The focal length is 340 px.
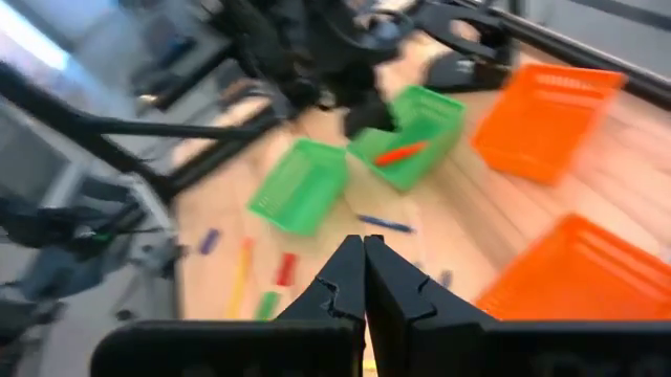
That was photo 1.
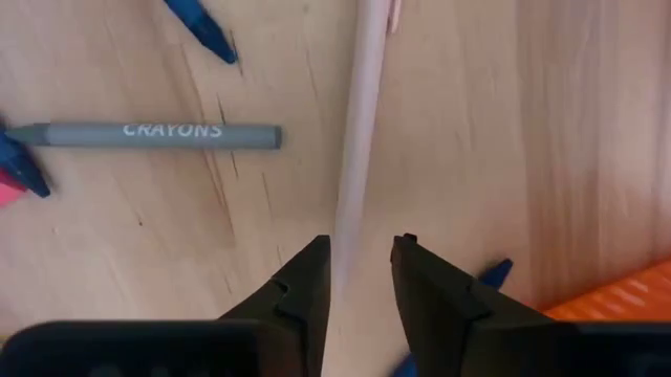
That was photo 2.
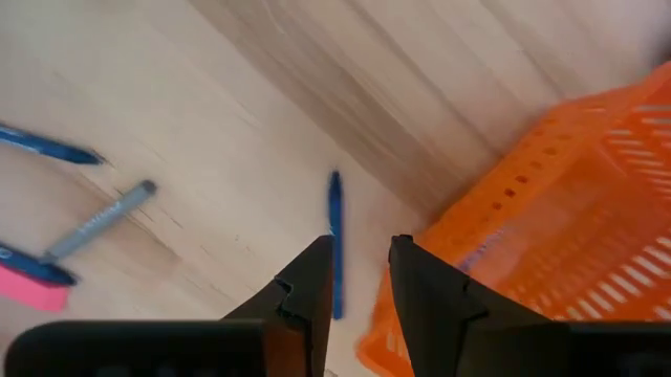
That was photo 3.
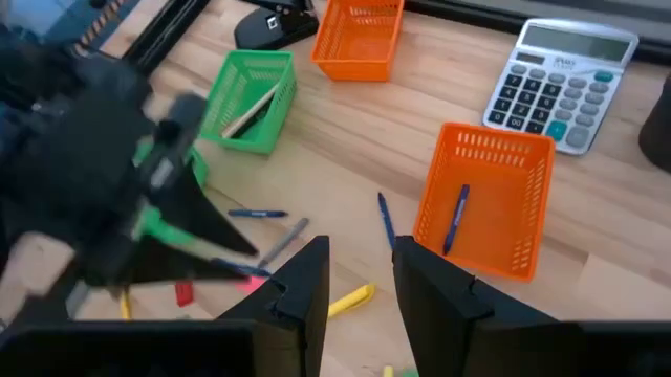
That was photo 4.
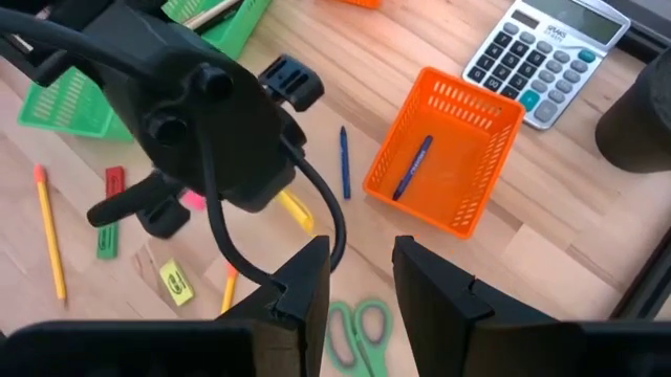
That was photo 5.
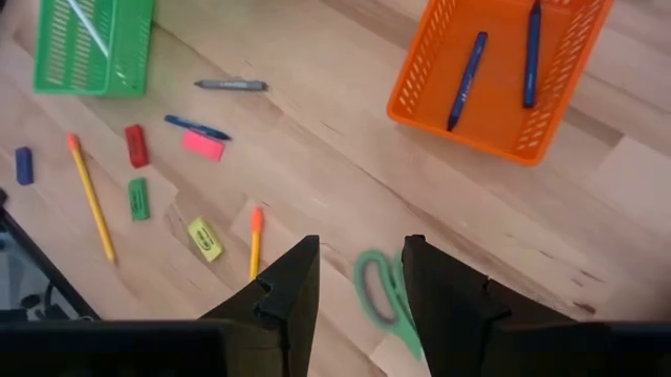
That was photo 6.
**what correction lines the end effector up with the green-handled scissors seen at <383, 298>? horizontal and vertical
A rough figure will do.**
1 inch right and 6 inches down

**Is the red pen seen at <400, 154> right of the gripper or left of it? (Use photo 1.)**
right

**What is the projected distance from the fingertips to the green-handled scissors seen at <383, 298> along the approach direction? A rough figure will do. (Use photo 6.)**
6 inches

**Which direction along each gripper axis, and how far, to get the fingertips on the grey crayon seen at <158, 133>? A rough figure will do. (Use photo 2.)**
3 inches left, 1 inch up and 1 inch forward

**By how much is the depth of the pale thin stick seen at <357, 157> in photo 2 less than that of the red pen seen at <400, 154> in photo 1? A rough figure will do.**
16 inches

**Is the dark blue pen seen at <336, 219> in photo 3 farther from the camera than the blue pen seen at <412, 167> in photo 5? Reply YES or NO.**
NO

